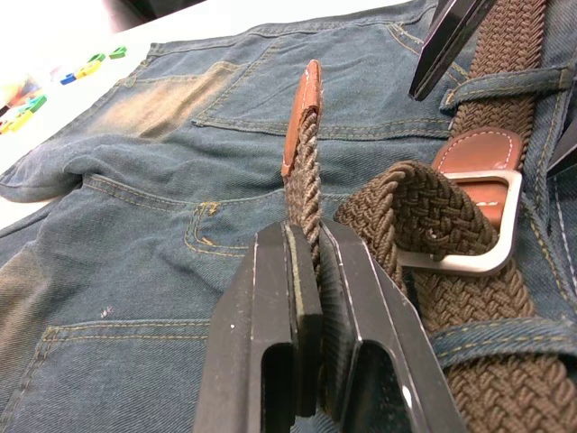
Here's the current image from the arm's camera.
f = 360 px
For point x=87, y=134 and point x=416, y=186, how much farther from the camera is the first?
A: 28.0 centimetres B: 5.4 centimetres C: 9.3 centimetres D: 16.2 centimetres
A
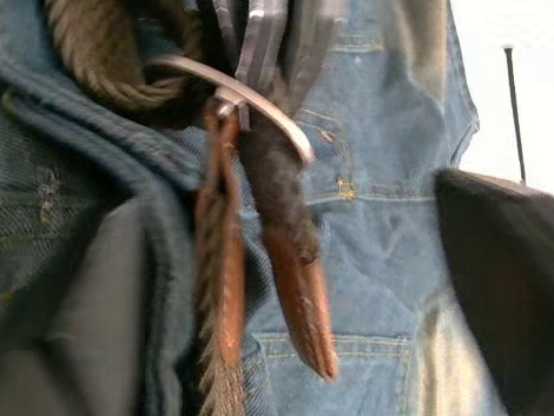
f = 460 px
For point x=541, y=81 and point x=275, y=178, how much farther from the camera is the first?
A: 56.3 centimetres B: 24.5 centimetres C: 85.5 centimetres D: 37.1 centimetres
A
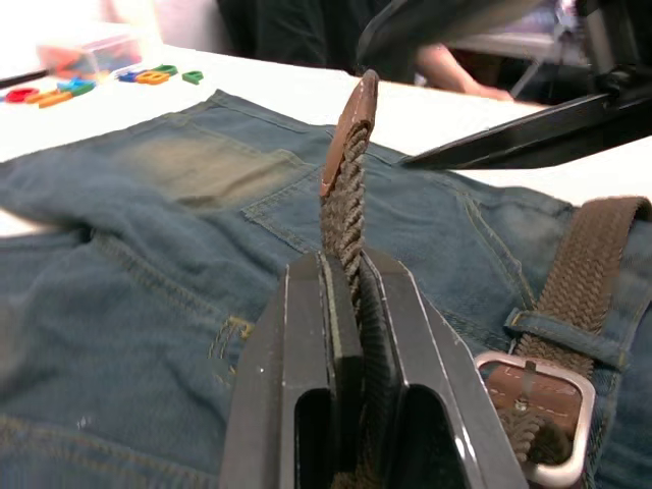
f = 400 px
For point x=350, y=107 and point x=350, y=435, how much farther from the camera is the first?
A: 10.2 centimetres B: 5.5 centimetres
B
